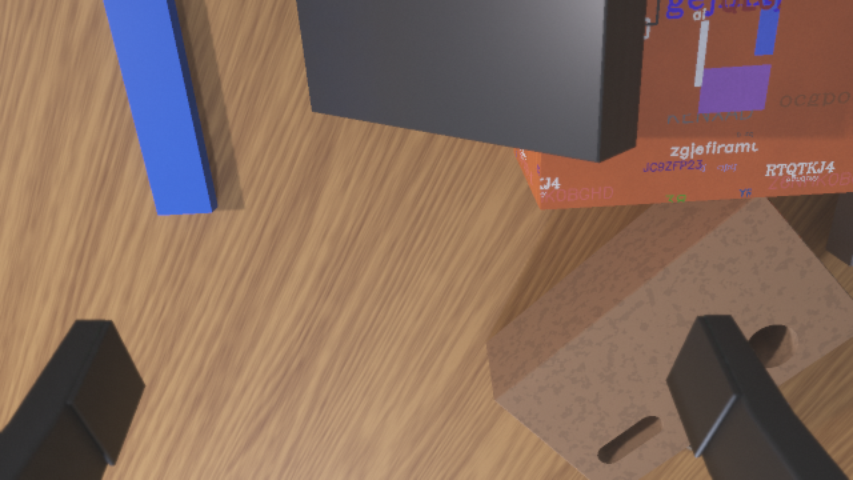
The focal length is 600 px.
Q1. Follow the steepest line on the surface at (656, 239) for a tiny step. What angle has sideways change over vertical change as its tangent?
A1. 0°.

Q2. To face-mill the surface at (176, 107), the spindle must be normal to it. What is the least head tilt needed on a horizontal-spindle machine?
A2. 90°.

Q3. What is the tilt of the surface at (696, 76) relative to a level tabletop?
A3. 0°.

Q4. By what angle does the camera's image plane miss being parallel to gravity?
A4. 67°.

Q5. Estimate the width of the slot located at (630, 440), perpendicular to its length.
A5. 1.1 centimetres.

